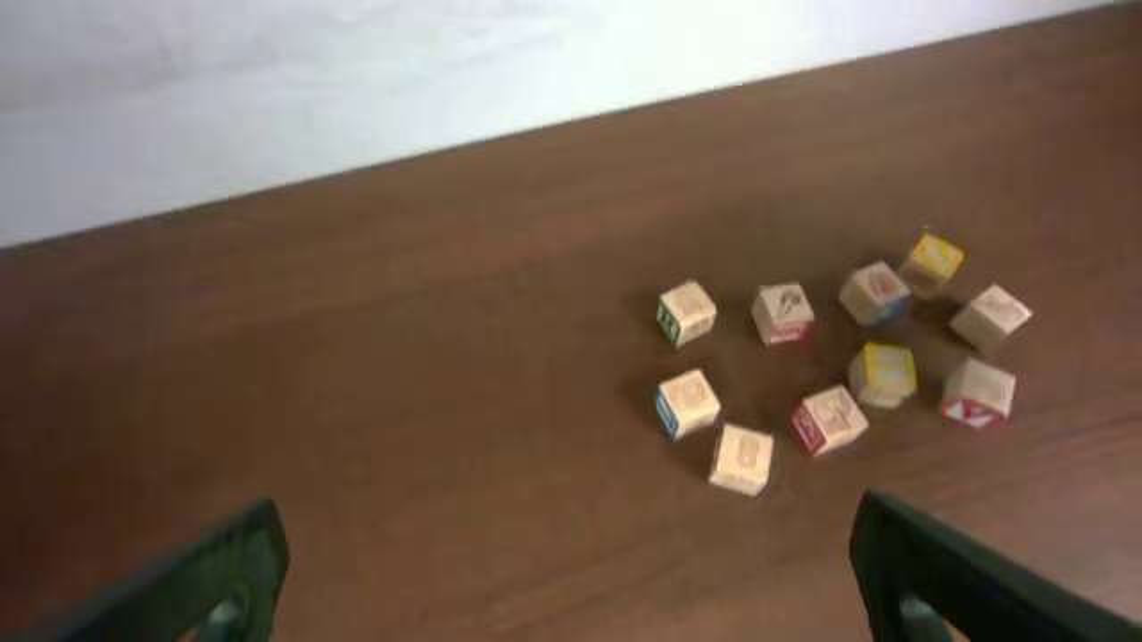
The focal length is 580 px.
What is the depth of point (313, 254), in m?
0.482
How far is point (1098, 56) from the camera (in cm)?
59.1
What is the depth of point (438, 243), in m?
0.484
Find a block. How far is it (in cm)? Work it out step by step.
Pixel: (743, 453)
Edge pixels: (734, 489), (751, 432)
Size in pixels = sqrt((751 - 734)**2 + (489 - 432)**2) = 59 px
Actual size ~ 3.6 cm
Distance from the camera = focal length * actual size / size in pixels = 580 * 3.6 / 59 = 35.4 cm
